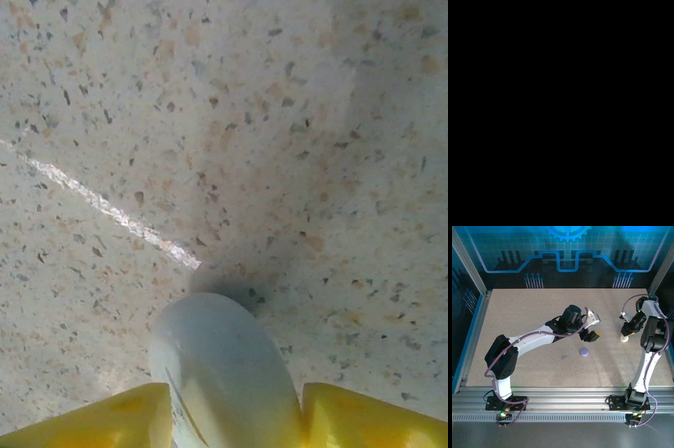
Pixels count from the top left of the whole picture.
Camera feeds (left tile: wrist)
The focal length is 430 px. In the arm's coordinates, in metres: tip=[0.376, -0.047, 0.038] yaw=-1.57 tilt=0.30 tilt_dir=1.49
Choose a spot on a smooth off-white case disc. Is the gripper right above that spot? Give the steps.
Smooth off-white case disc: at (226, 405)
Spot straight below the gripper: (235, 402)
Offset right in the picture ≈ -0.001 m
Offset up in the picture ≈ 0.004 m
Picture right, in the arm's axes = (cos(yaw), sin(yaw)) = (cos(-1.57), sin(-1.57)) = (0.001, -1.000)
Picture up, in the arm's axes = (-sin(yaw), cos(yaw)) = (1.000, 0.001)
Move = offset right * picture right + offset up * picture up = -0.001 * (0.001, -1.000) + 0.004 * (1.000, 0.001) = (0.004, 0.001) m
New position = tip + move = (0.376, -0.047) + (0.004, 0.001) = (0.380, -0.046) m
Length of the move = sqrt(0.004^2 + 0.001^2) = 0.004 m
Lined up (within 0.02 m)? 0.004 < 0.02, so yes
